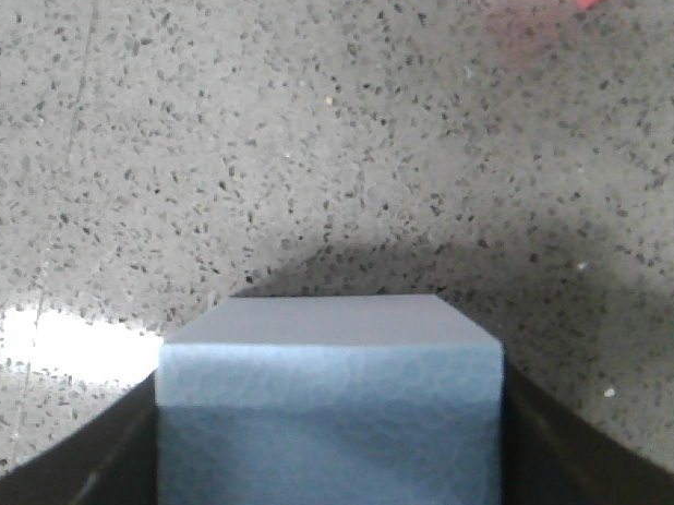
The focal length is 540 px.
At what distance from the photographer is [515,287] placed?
15.3 cm

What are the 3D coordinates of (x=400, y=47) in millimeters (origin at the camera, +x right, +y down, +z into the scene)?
(18, -57, 150)

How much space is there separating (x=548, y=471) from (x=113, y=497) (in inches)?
2.31

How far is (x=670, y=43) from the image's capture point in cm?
15.1

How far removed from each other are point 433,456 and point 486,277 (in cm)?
6.9

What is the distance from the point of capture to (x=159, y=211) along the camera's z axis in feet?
0.49

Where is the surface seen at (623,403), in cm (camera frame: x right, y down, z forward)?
(8.1, 4.2, 15.5)

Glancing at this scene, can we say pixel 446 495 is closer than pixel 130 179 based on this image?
Yes

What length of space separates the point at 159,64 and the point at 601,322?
0.14 m

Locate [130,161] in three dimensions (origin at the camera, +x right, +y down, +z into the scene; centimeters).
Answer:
(-5.8, -2.5, 15.0)

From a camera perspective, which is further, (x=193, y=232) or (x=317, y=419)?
(x=193, y=232)

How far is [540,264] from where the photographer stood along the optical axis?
0.15 m

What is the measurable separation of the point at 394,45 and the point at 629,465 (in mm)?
118

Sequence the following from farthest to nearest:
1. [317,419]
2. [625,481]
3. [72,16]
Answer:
[72,16] > [317,419] > [625,481]

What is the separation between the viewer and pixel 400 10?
0.15 meters

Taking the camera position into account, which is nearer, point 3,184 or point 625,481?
point 625,481

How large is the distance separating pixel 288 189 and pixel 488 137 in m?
0.06

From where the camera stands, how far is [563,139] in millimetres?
152

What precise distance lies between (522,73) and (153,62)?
103 millimetres

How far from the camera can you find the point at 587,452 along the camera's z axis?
0.249ft

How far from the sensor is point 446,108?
0.15m

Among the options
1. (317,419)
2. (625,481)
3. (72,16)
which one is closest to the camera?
(625,481)

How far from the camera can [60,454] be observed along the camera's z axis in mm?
75
